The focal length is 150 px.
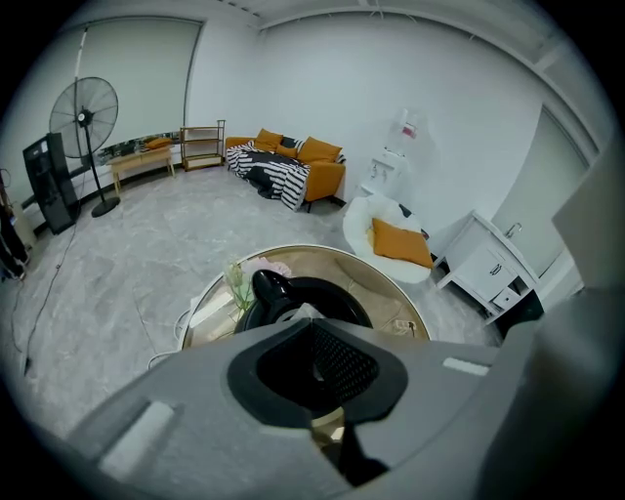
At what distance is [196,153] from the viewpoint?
1945 mm

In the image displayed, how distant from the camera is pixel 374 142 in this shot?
1380 millimetres

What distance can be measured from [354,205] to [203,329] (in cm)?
117.2

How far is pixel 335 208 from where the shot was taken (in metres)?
1.905

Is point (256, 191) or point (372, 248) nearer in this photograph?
point (372, 248)

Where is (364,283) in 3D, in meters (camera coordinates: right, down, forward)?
(0.187, 0.127, 0.471)

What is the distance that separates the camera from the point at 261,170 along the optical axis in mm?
1609

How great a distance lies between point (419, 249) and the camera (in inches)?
41.98

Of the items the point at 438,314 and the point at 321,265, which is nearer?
the point at 321,265

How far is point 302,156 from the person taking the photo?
177.4cm

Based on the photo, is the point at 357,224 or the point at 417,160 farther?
the point at 417,160

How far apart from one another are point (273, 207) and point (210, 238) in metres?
0.747

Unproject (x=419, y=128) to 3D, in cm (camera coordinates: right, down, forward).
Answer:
(112.1, -120.8, 103.9)

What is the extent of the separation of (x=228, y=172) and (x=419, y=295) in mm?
2967

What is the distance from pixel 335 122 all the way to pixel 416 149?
3.309 ft

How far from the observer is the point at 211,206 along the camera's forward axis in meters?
1.268

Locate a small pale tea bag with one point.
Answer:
(300, 313)

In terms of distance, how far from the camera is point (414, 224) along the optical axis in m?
1.270
